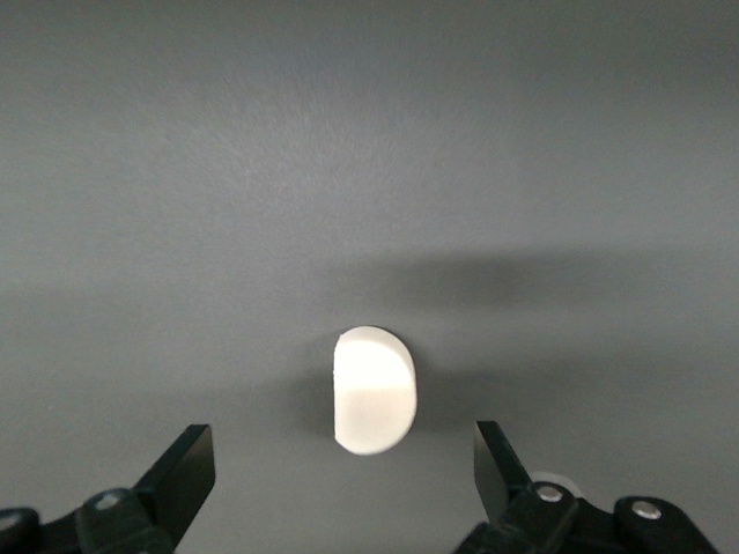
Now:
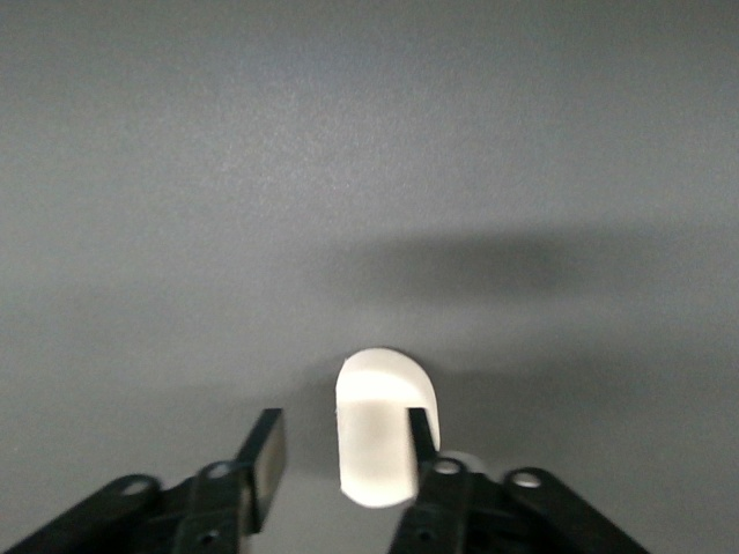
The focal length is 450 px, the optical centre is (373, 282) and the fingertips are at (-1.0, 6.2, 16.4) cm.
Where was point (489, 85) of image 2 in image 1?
[465, 116]
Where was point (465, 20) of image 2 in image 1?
[446, 64]
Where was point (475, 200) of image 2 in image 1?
[451, 208]
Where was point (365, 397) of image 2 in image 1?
[360, 366]
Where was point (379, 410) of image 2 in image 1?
[369, 373]
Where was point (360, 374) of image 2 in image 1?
[355, 343]
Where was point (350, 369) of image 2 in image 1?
[346, 340]
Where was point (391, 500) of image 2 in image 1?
[382, 447]
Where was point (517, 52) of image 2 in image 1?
[487, 95]
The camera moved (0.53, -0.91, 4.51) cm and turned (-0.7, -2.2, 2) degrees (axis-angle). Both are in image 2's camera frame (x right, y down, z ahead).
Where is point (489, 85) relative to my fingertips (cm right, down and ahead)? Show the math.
Same point in image 1: (465, 116)
Lens distortion: small
With the camera's turn undone = (465, 116) rotated by (0.7, 2.2, -2) degrees = (478, 105)
Disparity in y = 105 - 85 = 20 px
Pixels from centre = 105 - 282 = -177 px
Depth = (focal length · move down - pixels from centre · move ahead) / disparity = (450 · (-0.91) - (-177) · 4.51) / 20 = (-409.5 - (-798.27)) / 20 = 388.77 / 20 = 19.4 cm
Right of the camera = (x - centre x) · depth / focal length = (489 - 373) · 19.4 / 450 = 5.0 cm
Down from the camera = (y - centre y) · depth / focal length = (85 - 282) · 19.4 / 450 = -8.5 cm
From the fingertips = (right, down, depth) - fingertips = (5.0, -8.5, 19.4) - (-1.0, 6.2, 16.4) = (6.0, -14.7, 3.0) cm
Is that point where the fingertips would close? no
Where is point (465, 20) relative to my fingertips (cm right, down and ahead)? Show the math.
Same point in image 1: (446, 64)
Lens distortion: small
With the camera's turn undone = (446, 64) rotated by (0.7, 2.2, -2) degrees = (456, 53)
Disparity in y = 53 - 20 = 33 px
Pixels from centre = 53 - 282 = -229 px
Depth = (focal length · move down - pixels from centre · move ahead) / disparity = (450 · (-0.91) - (-229) · 4.51) / 33 = (-409.5 - (-1032.79)) / 33 = 623.29 / 33 = 18.9 cm
Right of the camera ≈ 3.9 cm
Down from the camera ≈ -11.2 cm
From the fingertips = (right, down, depth) - fingertips = (3.9, -11.2, 18.9) - (-1.0, 6.2, 16.4) = (4.9, -17.4, 2.5) cm
Is that point where the fingertips would close? no
